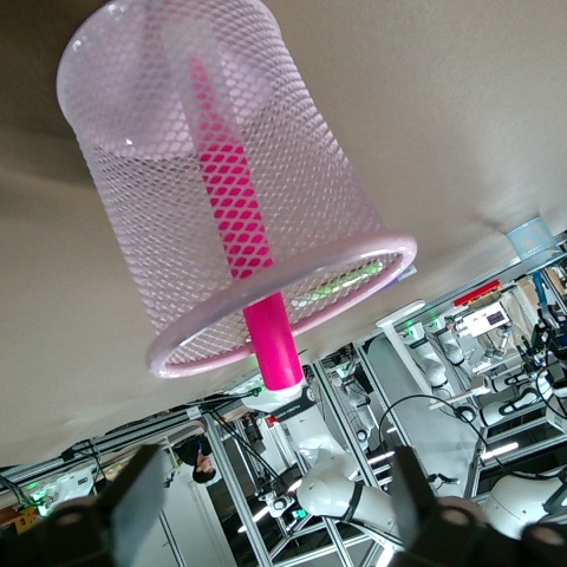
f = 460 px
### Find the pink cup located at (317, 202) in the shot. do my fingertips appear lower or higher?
lower

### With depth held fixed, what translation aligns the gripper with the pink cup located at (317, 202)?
right 1 centimetre and up 9 centimetres

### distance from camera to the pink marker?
11 centimetres

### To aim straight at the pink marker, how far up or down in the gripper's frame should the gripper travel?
up 8 centimetres

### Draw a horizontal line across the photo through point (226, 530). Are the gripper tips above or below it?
above

